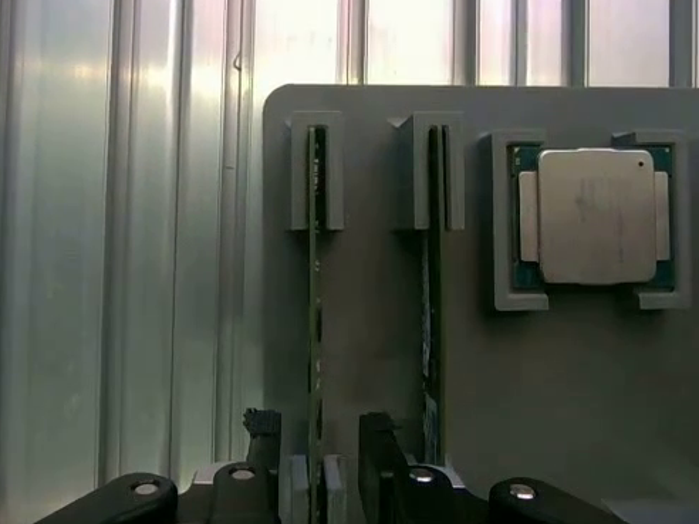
The real width of the square silver processor chip is roughly 1.5 inches.
From where the picture was taken, the ram is about 6.7 inches away.
